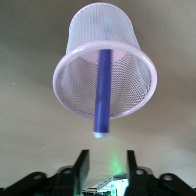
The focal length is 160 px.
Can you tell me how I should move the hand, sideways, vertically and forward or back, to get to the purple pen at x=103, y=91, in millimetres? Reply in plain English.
Looks like 3 mm left, 71 mm up and 17 mm back.
